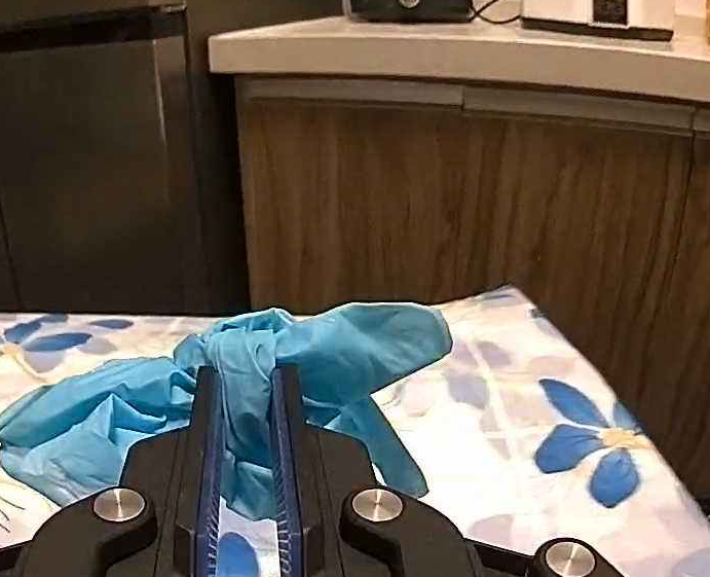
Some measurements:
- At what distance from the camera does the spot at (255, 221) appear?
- Approx. 91.3 cm.
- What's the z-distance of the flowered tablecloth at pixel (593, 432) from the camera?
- Approx. 32.4 cm.
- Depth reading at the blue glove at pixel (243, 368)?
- Approx. 12.7 cm.
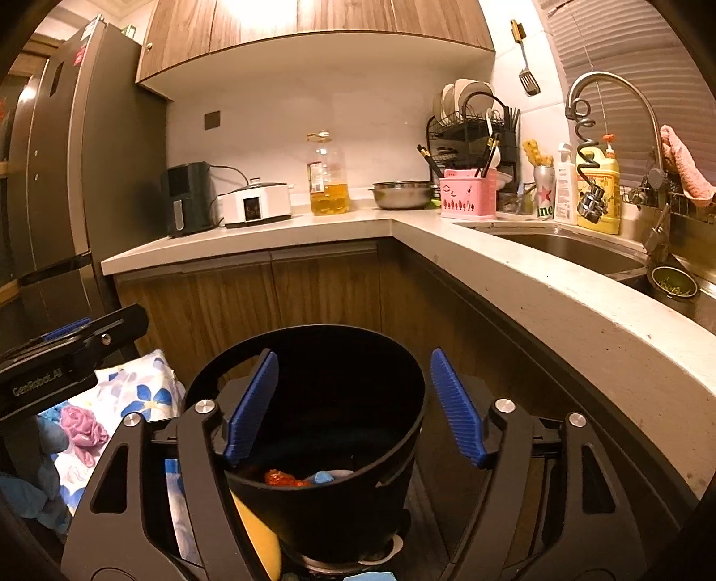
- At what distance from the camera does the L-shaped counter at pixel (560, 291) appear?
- Approx. 15.8 cm.
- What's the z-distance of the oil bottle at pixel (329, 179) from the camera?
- Approx. 98.2 cm.
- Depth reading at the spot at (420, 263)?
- Approx. 58.7 cm.
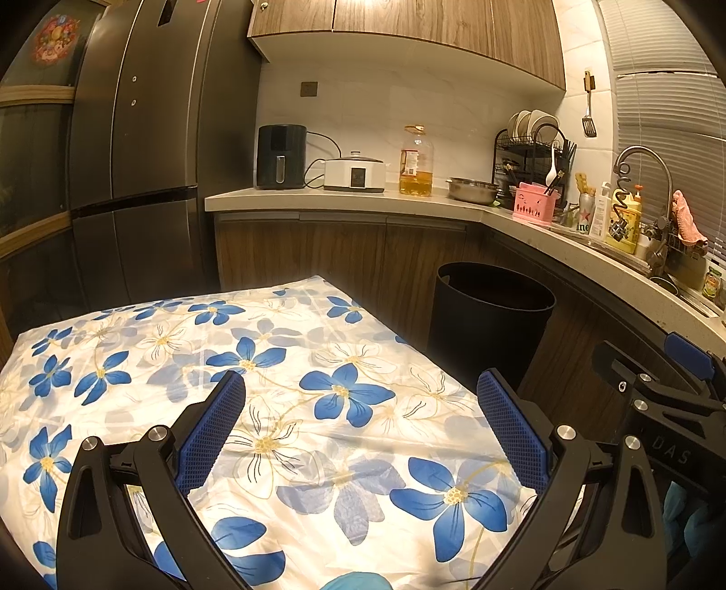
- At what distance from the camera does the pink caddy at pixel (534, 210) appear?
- Approx. 82.2 cm.
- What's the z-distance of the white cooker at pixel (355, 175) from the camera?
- Approx. 105.8 cm.
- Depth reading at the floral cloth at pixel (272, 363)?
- Approx. 32.0 cm.
